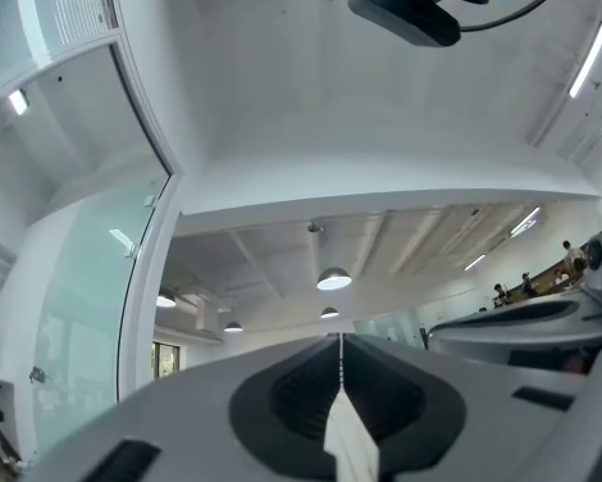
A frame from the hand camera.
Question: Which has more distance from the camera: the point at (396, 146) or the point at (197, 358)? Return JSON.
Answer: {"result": "point at (197, 358)"}

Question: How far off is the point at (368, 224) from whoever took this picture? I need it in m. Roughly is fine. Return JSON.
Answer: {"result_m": 4.1}

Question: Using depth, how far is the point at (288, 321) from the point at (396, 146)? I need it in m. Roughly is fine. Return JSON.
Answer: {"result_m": 5.1}

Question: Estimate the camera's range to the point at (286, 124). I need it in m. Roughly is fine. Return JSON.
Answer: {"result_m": 1.8}

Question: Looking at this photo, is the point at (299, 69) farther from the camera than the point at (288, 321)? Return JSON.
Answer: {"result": false}

